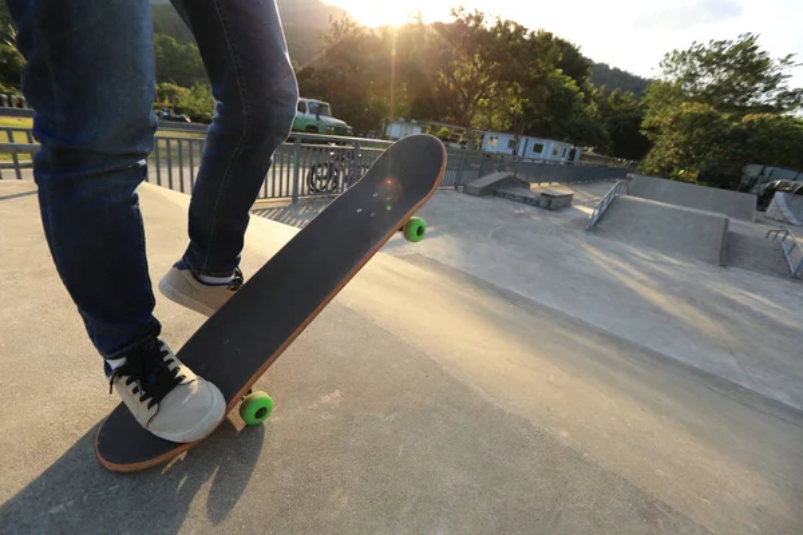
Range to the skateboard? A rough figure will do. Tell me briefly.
74 cm, roughly.
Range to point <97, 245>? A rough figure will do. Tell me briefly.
61 cm, roughly.
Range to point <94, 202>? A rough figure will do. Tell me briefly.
60 cm, roughly.
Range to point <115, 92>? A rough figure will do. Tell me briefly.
60 cm, roughly.
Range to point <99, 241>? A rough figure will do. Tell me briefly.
61 cm, roughly.
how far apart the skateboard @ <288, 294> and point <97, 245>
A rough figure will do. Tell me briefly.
Roughly 28 cm in a straight line.
